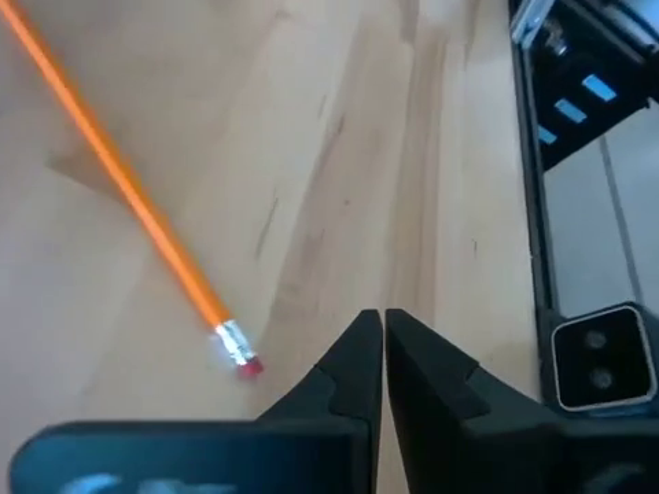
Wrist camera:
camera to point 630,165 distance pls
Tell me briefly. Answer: 225.4 cm, roughly.
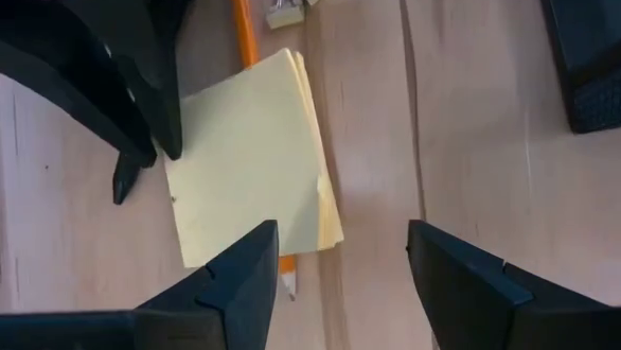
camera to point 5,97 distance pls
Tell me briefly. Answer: 19.6 cm, roughly.
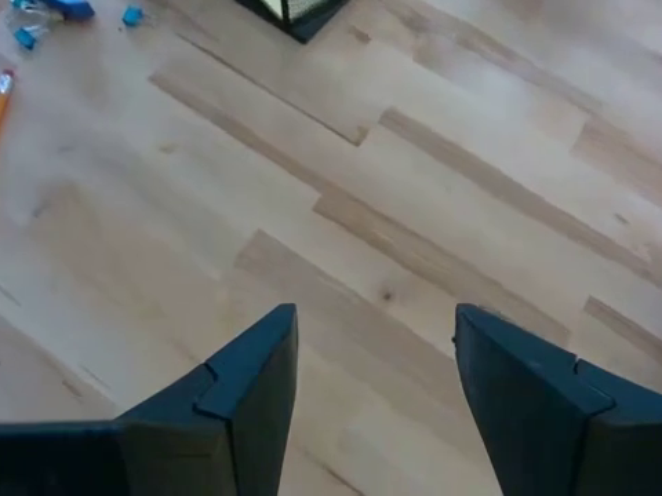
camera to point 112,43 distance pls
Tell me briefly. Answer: 33.6 cm, roughly.
